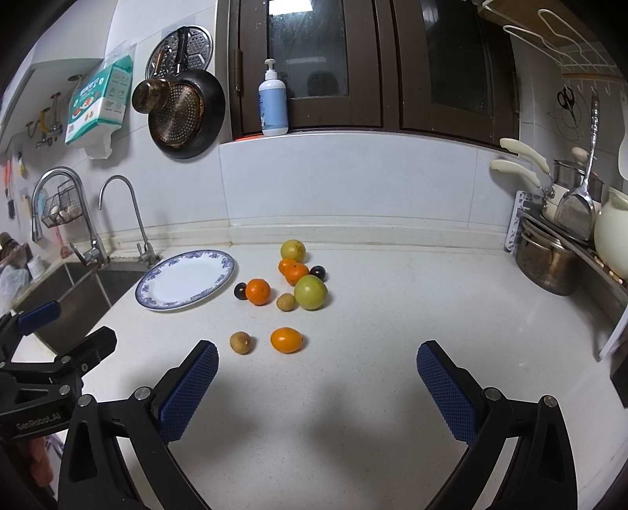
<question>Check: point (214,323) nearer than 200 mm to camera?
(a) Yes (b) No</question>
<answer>b</answer>
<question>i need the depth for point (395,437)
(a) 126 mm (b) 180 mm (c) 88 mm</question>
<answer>b</answer>
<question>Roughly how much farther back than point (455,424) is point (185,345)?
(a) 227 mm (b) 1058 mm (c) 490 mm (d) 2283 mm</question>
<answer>a</answer>
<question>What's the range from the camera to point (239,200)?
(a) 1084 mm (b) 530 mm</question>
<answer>b</answer>
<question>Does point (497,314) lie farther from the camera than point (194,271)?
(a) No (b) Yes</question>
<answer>a</answer>
